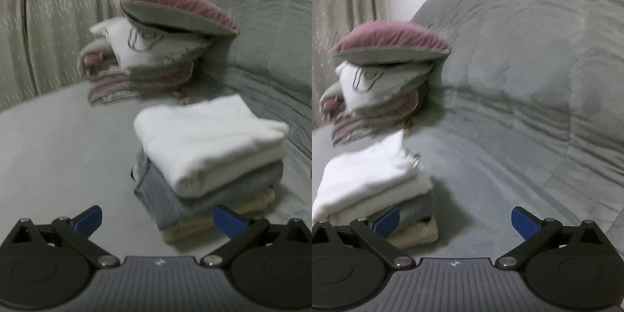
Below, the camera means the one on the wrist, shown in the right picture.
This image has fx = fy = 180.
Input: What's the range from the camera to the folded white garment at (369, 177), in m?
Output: 0.231
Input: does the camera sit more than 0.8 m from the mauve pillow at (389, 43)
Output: no
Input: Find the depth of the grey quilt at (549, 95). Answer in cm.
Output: 27.1
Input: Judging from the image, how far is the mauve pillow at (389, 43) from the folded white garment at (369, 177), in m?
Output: 0.472
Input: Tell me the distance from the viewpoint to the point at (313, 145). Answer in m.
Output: 0.724
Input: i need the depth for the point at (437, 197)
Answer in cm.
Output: 37.0
